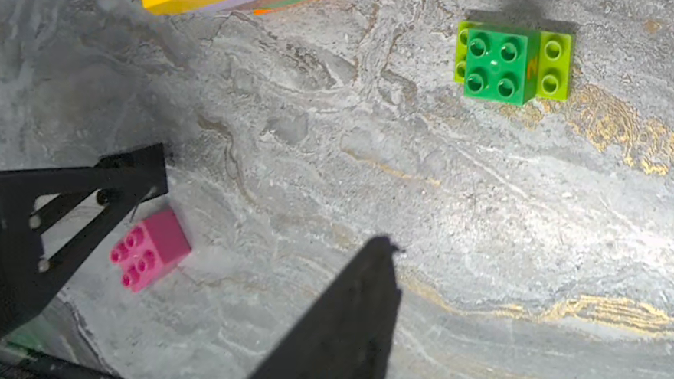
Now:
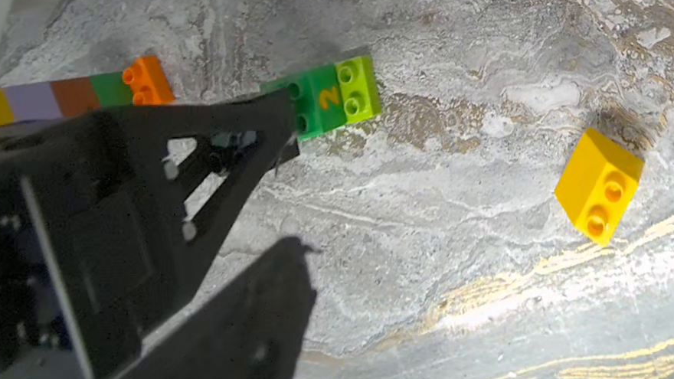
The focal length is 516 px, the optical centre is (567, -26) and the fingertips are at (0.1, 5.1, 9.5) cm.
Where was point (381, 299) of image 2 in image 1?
[511, 271]
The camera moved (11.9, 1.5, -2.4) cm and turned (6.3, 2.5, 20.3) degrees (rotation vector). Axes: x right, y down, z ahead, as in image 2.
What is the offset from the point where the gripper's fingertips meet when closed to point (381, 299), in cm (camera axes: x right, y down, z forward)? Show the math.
Same point in image 1: (511, 271)
Lens distortion: small
Corrected for the turn = (511, 271) rotated by (-6.3, -2.5, -20.3) degrees = (609, 357)
Shift in x = 609 - 381 = 228 px
Pixels from centre = 609 - 567 = 42 px
Depth = (focal length × move right - pixels from centre × move ahead) / shift = (516 × 11.9 - 42 × (-2.4)) / 228 = (6140.4 - (-100.8)) / 228 = 6241.2 / 228 = 27.4 cm
Right of the camera ≈ -9.8 cm
Down from the camera ≈ 16.2 cm
Offset = (right, down, depth) - fingertips = (-9.8, 16.2, 27.4) - (0.1, 5.1, 9.5) = (-9.9, 11.1, 17.9) cm
Between the fingers? no
